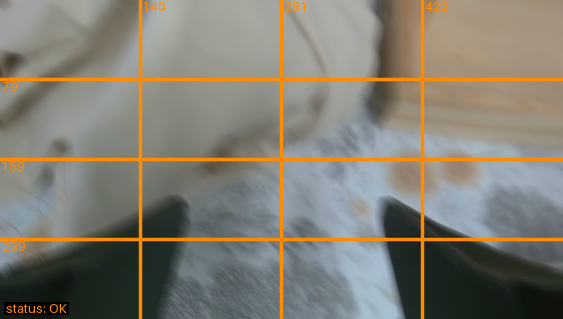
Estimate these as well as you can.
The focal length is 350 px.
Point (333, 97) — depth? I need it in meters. 0.205 metres
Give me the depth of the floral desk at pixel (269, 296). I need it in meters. 0.239 metres
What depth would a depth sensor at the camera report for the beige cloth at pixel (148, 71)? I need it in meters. 0.128 metres
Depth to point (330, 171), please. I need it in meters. 0.275 metres
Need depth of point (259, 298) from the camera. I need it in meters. 0.239 metres
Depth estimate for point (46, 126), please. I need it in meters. 0.249 metres
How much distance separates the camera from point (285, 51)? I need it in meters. 0.163 metres
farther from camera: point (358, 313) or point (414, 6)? Point (414, 6)
